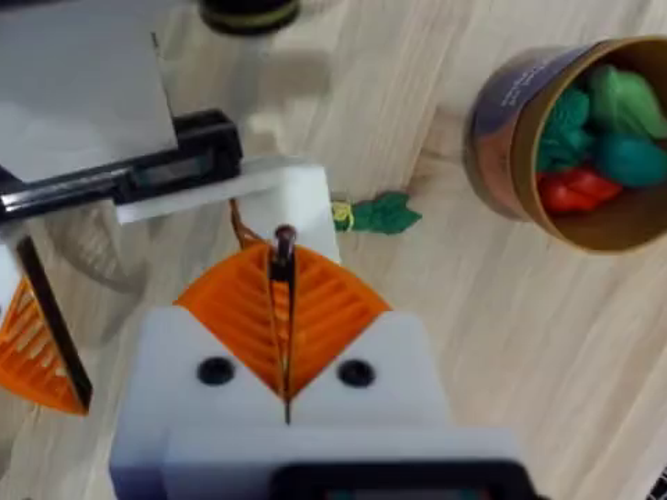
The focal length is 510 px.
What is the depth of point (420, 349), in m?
0.145
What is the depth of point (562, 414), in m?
0.512
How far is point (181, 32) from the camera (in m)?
0.351
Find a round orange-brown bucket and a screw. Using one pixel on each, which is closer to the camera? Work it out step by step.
Round orange-brown bucket: at (524, 88), depth: about 34.2 cm
Screw: at (355, 370), depth: about 14.1 cm
Comparison: 14.1 < 34.2
Answer: screw
